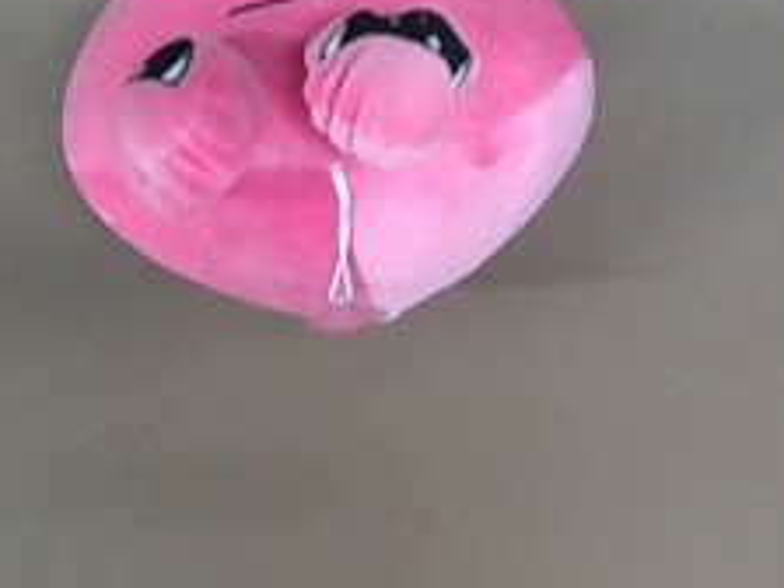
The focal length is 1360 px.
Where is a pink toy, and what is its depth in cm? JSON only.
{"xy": [323, 103], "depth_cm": 38.9}
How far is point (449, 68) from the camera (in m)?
0.40
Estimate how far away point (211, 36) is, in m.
0.42
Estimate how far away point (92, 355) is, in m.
0.60
